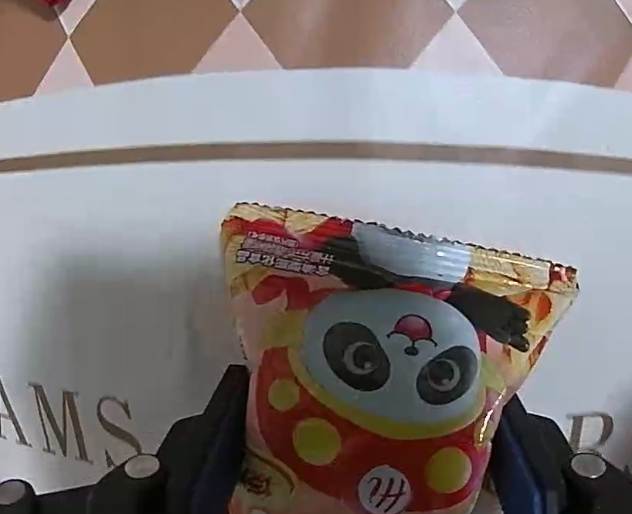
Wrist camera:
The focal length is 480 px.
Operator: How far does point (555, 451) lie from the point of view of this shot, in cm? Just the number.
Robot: 7.5
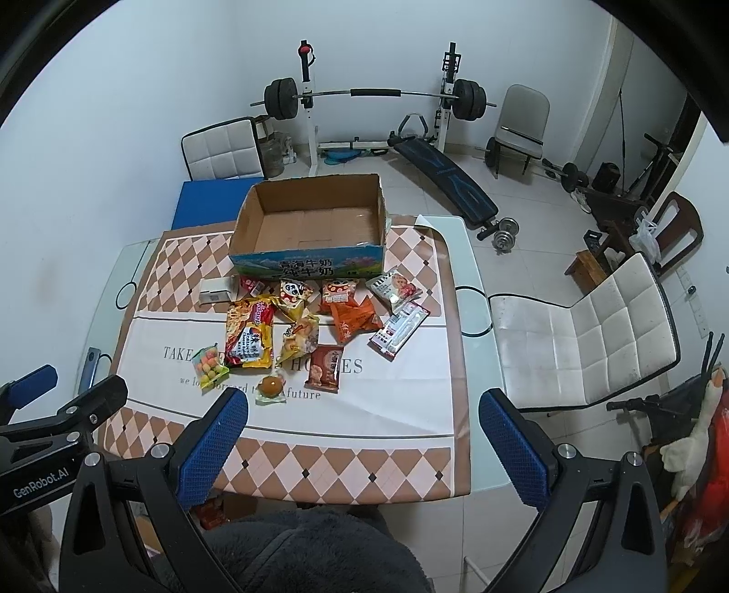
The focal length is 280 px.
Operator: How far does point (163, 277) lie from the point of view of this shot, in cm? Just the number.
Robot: 70.2
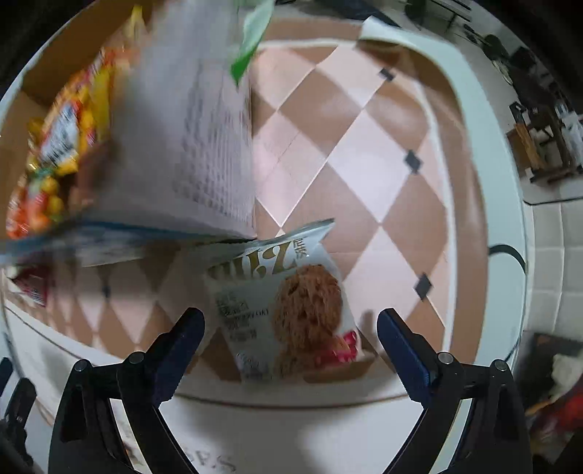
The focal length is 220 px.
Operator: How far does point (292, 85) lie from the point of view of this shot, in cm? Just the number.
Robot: 12.7
